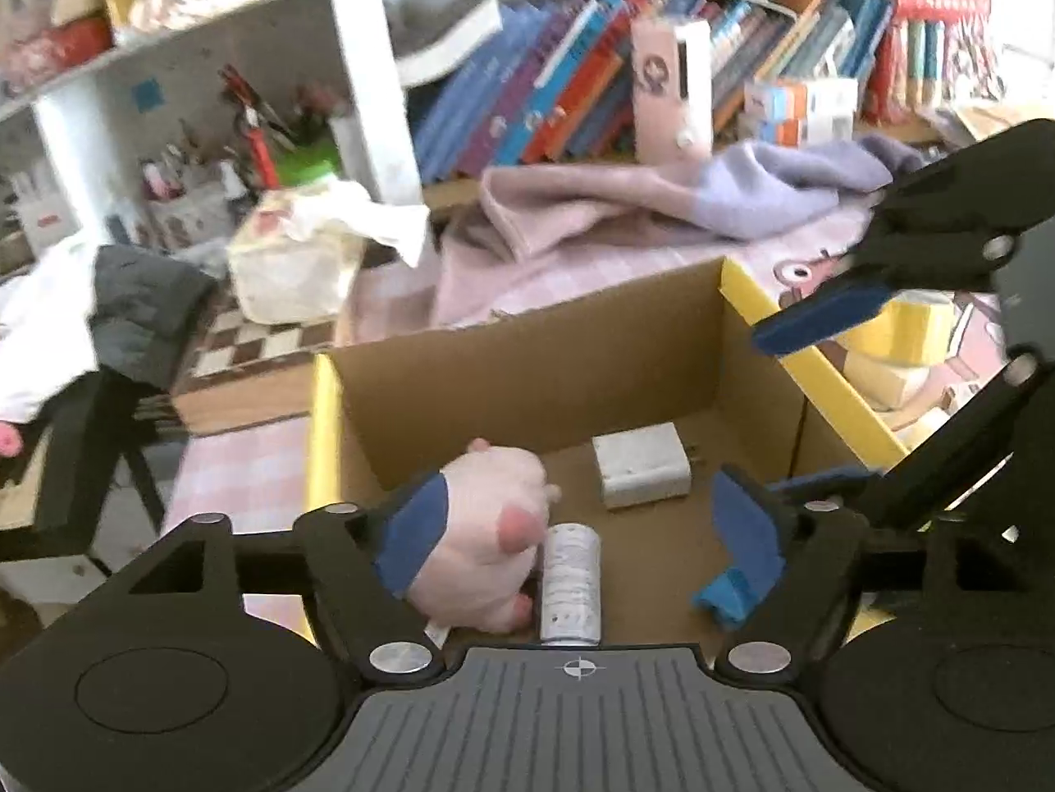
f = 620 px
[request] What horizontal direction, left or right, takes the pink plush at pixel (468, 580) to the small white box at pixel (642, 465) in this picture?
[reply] Right
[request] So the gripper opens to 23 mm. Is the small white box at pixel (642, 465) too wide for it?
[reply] Yes
